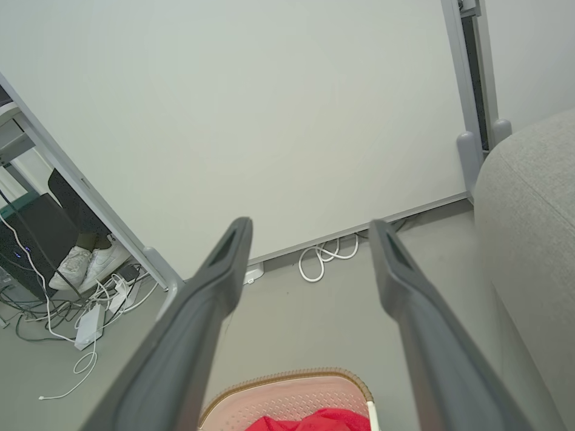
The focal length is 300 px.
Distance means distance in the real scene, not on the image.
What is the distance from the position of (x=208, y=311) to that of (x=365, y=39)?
2.162ft

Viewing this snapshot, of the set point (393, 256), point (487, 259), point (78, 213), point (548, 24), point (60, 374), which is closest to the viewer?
point (393, 256)

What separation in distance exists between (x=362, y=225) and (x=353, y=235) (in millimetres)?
113

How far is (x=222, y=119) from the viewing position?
0.715 m

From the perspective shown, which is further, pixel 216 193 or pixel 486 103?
pixel 216 193

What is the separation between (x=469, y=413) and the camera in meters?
0.048

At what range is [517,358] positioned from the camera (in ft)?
1.513

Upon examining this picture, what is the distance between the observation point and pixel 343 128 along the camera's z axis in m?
0.687

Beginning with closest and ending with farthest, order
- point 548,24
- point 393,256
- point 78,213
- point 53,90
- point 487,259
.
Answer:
point 393,256 < point 487,259 < point 548,24 < point 53,90 < point 78,213

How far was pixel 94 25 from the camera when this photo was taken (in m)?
0.637

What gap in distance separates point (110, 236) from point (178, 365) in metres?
1.935

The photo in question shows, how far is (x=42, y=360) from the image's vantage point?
120.0 centimetres

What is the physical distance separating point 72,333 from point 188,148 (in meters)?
1.028

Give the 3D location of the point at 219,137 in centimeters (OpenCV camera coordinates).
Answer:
(-16.5, -19.1, 74.0)

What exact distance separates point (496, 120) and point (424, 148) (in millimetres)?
169

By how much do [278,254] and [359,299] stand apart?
11.74 inches

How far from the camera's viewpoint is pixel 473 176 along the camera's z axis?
2.310 feet

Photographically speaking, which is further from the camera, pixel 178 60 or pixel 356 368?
pixel 178 60

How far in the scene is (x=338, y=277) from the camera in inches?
32.20

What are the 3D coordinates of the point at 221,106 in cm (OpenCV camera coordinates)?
(-15.2, -25.2, 69.7)

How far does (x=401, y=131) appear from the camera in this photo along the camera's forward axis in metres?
0.673

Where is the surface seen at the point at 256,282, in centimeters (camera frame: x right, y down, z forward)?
(-10.0, 21.7, 96.9)

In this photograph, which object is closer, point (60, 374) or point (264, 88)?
point (264, 88)
